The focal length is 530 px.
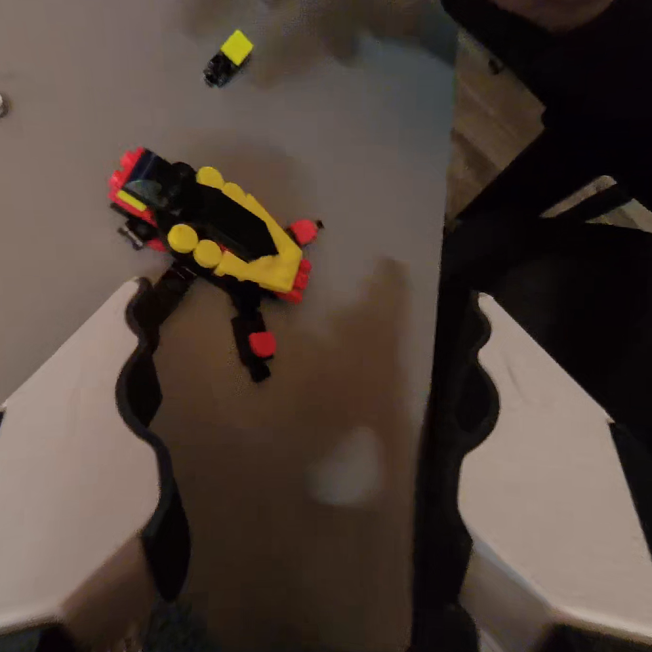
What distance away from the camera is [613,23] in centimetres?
24.6

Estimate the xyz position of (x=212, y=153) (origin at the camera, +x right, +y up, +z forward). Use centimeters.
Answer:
(-4.0, 6.1, 18.9)

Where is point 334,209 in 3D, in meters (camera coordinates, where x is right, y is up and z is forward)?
(0.003, 0.047, 0.218)

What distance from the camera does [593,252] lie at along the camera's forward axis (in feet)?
0.846

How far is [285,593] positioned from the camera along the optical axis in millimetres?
154

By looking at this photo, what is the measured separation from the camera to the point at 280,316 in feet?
0.608

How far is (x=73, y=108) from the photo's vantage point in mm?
161

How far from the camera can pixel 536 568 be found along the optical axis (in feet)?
0.215

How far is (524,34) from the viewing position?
26.6 centimetres

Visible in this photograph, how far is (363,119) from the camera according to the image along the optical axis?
0.249 metres

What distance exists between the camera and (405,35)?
295 mm
